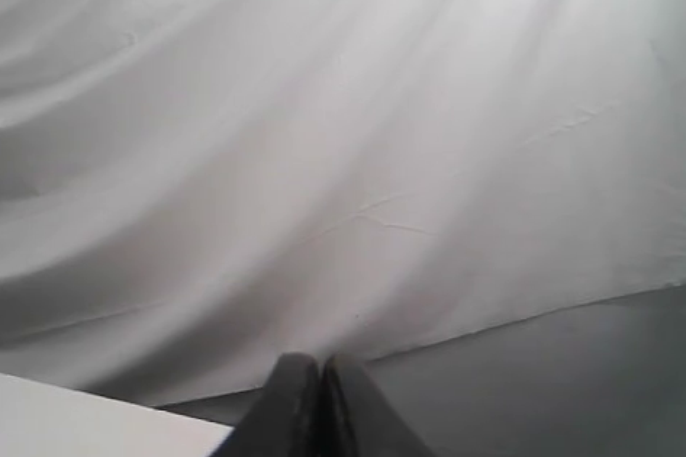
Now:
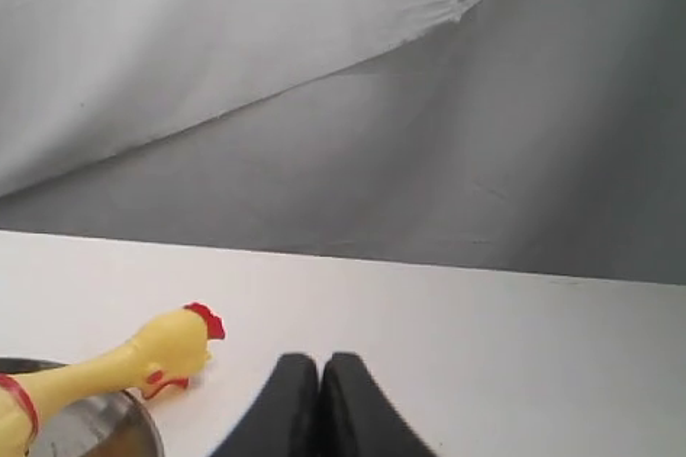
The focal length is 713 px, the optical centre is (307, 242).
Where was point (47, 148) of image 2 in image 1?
[323, 347]
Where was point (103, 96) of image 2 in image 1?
[375, 308]
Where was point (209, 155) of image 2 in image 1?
[465, 366]
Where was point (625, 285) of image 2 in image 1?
out of view
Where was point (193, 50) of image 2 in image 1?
[457, 275]
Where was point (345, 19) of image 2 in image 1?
[606, 258]
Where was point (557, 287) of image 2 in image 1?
out of view
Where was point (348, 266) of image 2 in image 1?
out of view
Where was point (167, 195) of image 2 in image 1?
[423, 396]
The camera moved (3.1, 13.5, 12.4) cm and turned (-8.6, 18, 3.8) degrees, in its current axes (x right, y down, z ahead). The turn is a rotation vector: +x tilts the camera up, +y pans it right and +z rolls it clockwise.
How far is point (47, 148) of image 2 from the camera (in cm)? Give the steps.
In image 1: (323, 347)
Lens distortion: small
Corrected for the turn = (323, 347) rotated by (8.6, -18, -3.8) degrees = (97, 247)
Parallax in y = 247 - 148 = 99 px
Pixels from centre = 247 - 242 = 5 px
Depth = (focal length · move down - pixels from centre · move ahead) / parallax = (713 · 13.5 - 5 · 12.4) / 99 = (9625.5 - 62) / 99 = 9563.5 / 99 = 96.6 cm
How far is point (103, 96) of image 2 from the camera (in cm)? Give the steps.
In image 1: (375, 308)
Lens distortion: small
Corrected for the turn = (375, 308) rotated by (8.6, -18, -3.8) degrees = (149, 203)
Parallax in y = 203 - 96 = 107 px
Pixels from centre = 203 - 242 = -39 px
Depth = (focal length · move down - pixels from centre · move ahead) / parallax = (713 · 13.5 - (-39) · 12.4) / 107 = (9625.5 - (-483.6)) / 107 = 10109.1 / 107 = 94.5 cm
